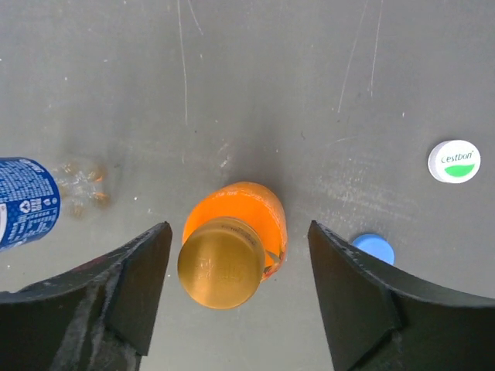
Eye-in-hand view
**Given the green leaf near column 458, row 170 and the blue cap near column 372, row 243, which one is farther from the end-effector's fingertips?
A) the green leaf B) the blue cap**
A

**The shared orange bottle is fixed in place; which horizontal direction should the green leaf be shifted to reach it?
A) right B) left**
B

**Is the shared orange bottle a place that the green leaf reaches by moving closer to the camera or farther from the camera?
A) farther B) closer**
B

